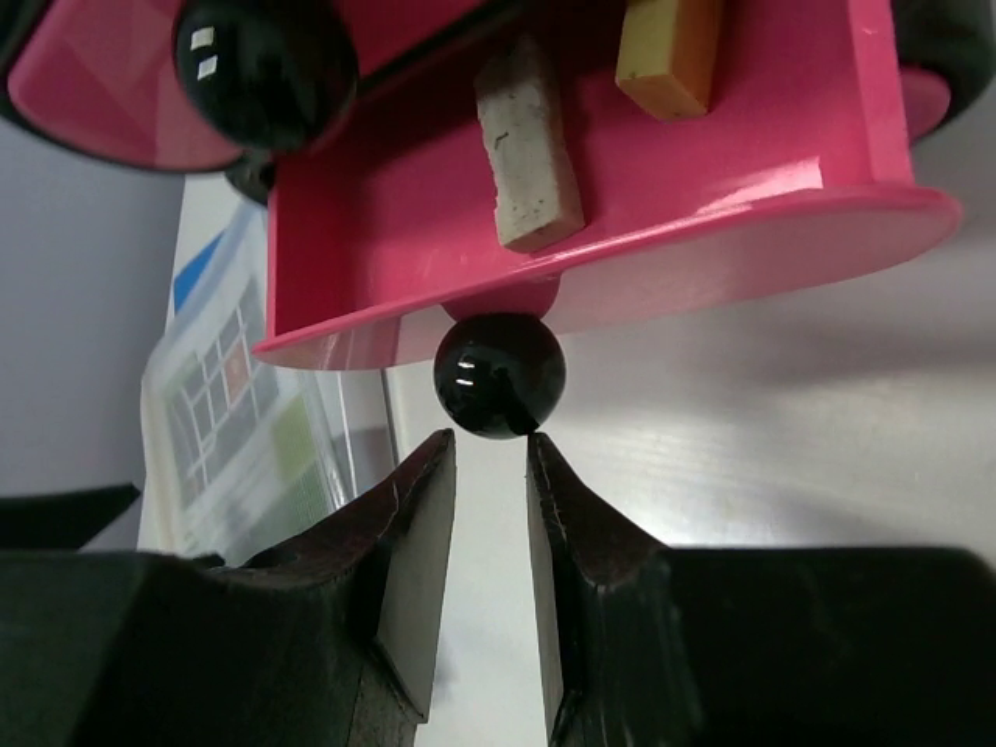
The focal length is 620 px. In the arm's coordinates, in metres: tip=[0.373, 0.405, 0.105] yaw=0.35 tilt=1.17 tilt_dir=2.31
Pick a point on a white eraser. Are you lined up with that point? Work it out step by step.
White eraser: pixel (525, 150)
Where the gripper would land if lowered vertically: (663, 450)
Error right in the image ≈ 0.012 m, after correcting for the viewing angle (in raw pixels, the point is left of the landing spot)
Error up in the image ≈ 0.072 m
Image right, in the arm's axes = (cos(yaw), sin(yaw)) = (cos(0.35), sin(0.35)) = (0.939, 0.343)
Image up, in the arm's axes = (-sin(yaw), cos(yaw)) = (-0.343, 0.939)
Move = error right · image right + error up · image up = 0.012 · (0.939, 0.343) + 0.072 · (-0.343, 0.939) = (-0.013, 0.072) m
New position = tip + move = (0.373, 0.405) + (-0.013, 0.072) = (0.360, 0.477) m
Distance to move = √((-0.013)² + 0.072²) = 0.073 m
Lined up (within 0.02 m)? 0.073 ≥ 0.02, so no
